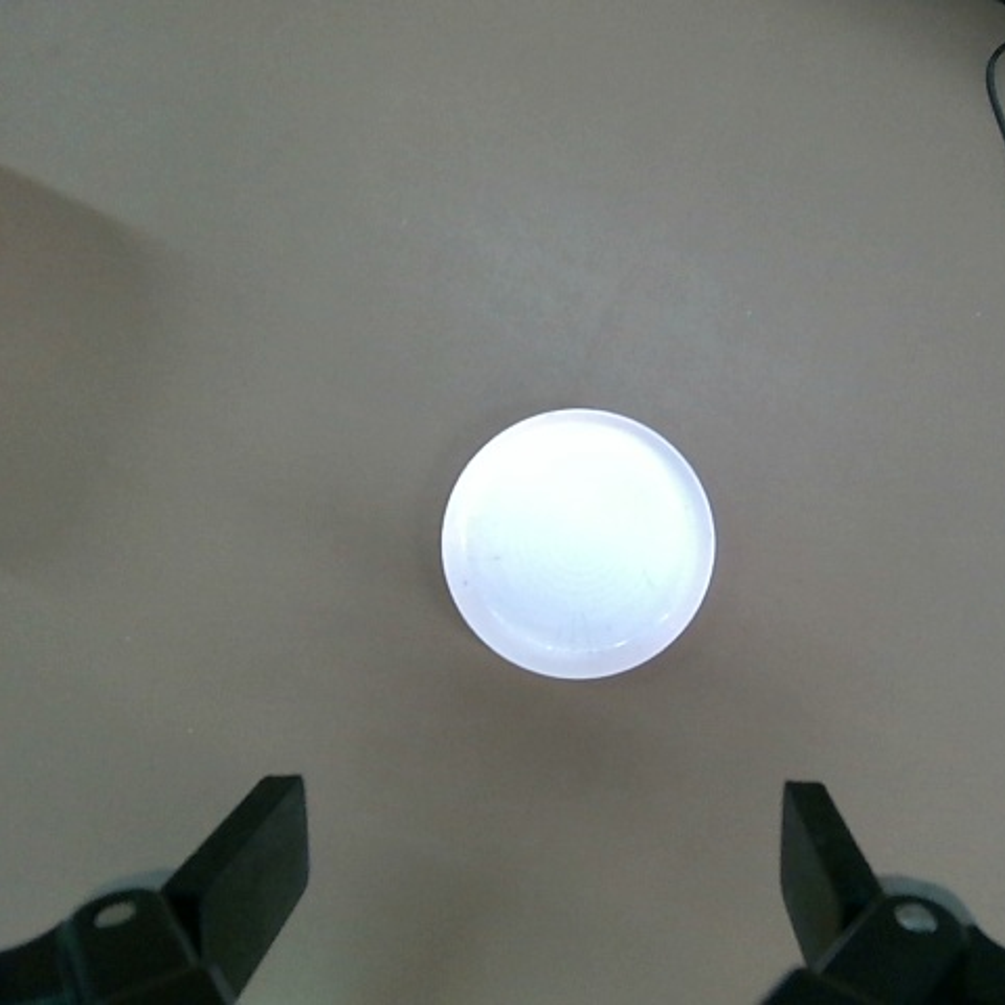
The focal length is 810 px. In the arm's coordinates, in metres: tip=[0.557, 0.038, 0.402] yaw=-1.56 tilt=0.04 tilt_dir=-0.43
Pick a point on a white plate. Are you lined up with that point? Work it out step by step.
White plate: pixel (581, 543)
Where the gripper would land: (576, 543)
Gap right in the picture ≈ 0.003 m
Gap up in the picture ≈ 0.001 m
Picture right, in the arm's axes = (cos(yaw), sin(yaw)) = (cos(-1.56), sin(-1.56)) = (0.011, -1.000)
Picture up, in the arm's axes = (-sin(yaw), cos(yaw)) = (1.000, 0.011)
Move = gap right · picture right + gap up · picture up = 0.003 · (0.011, -1.000) + 0.001 · (1.000, 0.011) = (0.001, -0.003) m
Goal = tip + move = (0.557, 0.038) + (0.001, -0.003) = (0.558, 0.035) m
Distance to move = √(0.001² + (-0.003)²) = 0.003 m
Lined up (within 0.02 m)? 0.003 < 0.02, so yes
